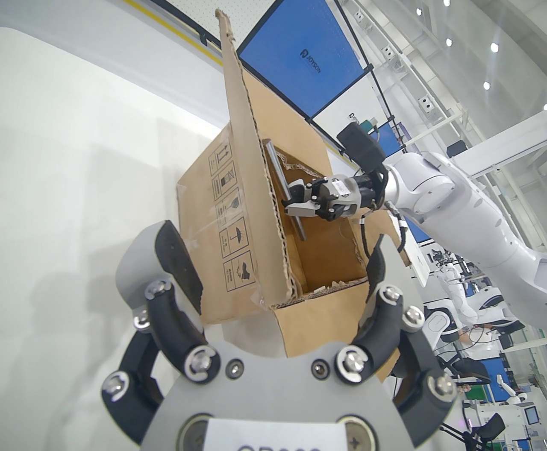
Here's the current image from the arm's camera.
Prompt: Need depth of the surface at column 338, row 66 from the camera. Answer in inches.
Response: 95 inches

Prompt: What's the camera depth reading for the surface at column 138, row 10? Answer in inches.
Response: 53 inches

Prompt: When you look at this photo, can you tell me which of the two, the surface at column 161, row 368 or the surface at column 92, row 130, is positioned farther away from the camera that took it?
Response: the surface at column 92, row 130

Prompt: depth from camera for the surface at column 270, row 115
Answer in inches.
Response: 14 inches

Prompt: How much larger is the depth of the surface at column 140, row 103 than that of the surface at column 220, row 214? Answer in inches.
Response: 4 inches

